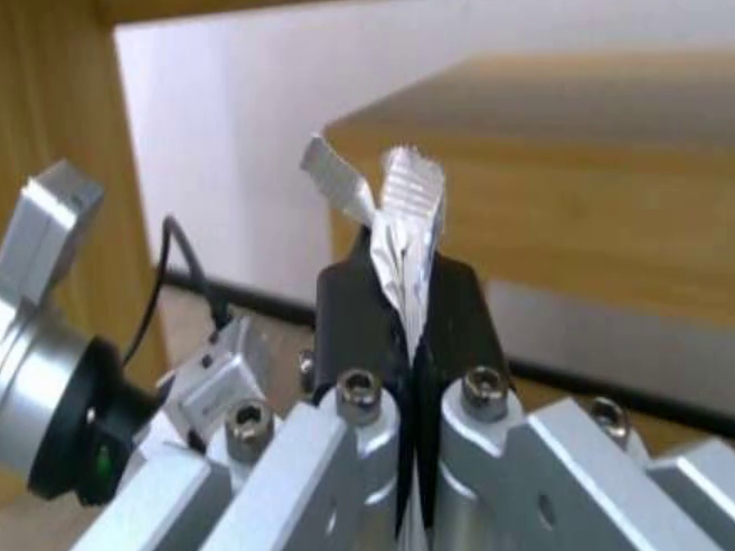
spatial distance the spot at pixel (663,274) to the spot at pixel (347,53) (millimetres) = 704
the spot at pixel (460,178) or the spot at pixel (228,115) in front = spot at pixel (460,178)
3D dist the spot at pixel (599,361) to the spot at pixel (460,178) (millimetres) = 604
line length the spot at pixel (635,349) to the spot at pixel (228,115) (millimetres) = 839
